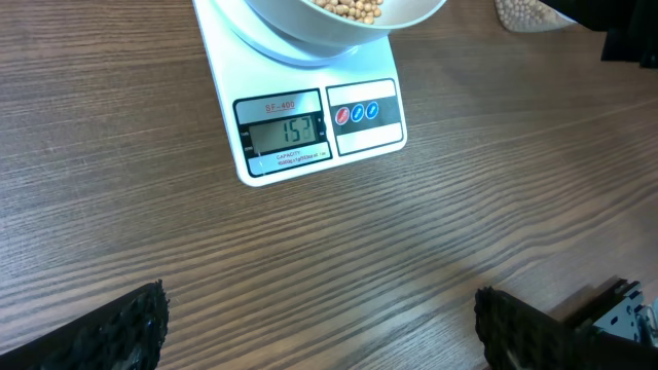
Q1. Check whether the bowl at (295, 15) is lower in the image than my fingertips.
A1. no

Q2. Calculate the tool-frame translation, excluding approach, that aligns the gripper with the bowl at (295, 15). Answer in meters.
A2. left: 0.019 / up: 0.076

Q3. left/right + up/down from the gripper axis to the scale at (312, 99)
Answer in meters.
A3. left: 0.014 / up: 0.020

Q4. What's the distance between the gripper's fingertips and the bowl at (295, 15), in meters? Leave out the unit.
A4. 0.157

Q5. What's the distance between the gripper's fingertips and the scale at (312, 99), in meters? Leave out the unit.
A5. 0.187

